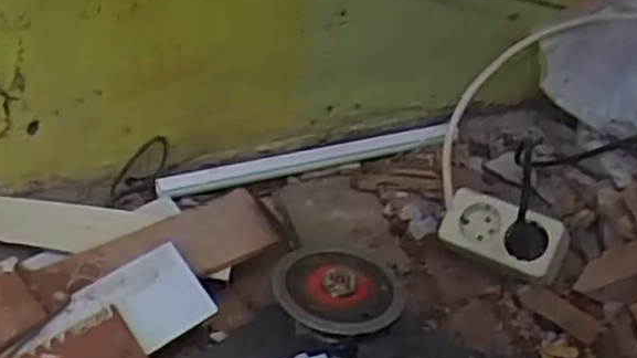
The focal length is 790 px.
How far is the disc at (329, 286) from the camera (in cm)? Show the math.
Endpoints: (271, 290), (402, 290)
Physical span: about 10.1 cm
Span in the image = 402 - 271 = 131 px
Depth = focal length * physical span / span in the image = 790 * 10.1 / 131 = 60.9 cm
